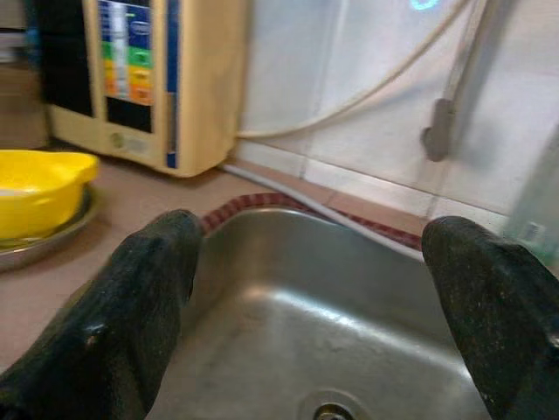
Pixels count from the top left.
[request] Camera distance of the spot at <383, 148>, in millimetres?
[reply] 483 millimetres
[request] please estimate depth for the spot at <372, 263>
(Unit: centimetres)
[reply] 44.3 centimetres
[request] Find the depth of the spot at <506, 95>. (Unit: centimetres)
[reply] 41.1 centimetres
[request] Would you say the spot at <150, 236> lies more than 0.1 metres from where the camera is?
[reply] no
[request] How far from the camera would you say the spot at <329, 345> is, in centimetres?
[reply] 45.7 centimetres
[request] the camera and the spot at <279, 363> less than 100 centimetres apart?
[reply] yes
